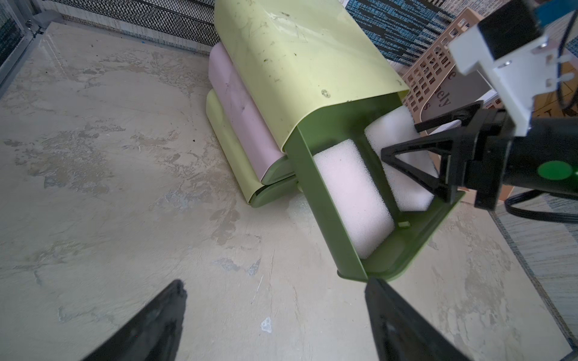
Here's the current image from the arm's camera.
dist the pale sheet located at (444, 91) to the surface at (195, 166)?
Approx. 61.5 centimeters.

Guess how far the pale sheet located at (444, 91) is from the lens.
Approx. 51.1 centimeters.

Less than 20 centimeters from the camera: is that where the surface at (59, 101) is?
Nope.

